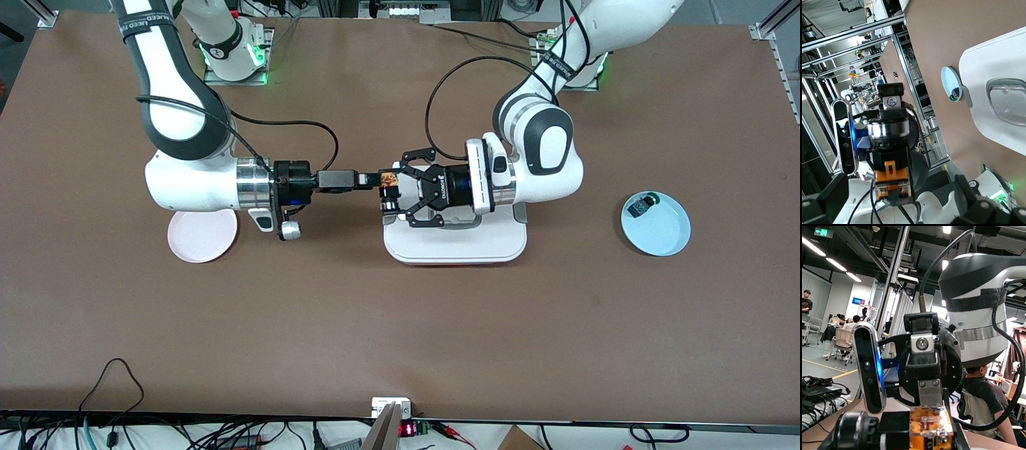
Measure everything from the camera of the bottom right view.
**Question:** Give me the range from the camera to the point at (x=895, y=418).
**Answer:** Approx. 134 millimeters

**Question:** From the camera, how far is the switch seen at (x=928, y=438)?
**Answer:** Approx. 119 millimeters

**Question:** Which is nearer in depth, the point at (x=823, y=396) or the point at (x=949, y=384)?
**Answer:** The point at (x=949, y=384)

**Question:** What is the distance between the camera and the point at (x=993, y=268)?
**Answer:** Approx. 351 millimeters

**Question:** How far from the point at (x=823, y=396) is the point at (x=895, y=418)?
**Answer:** Approx. 1167 millimeters

**Question:** checking depth order, the point at (x=831, y=413) or the point at (x=854, y=334) nearer the camera?
**Answer:** The point at (x=854, y=334)

**Question:** How far is the switch seen at (x=928, y=438) to the point at (x=969, y=265)?
**Answer:** Approx. 299 millimeters

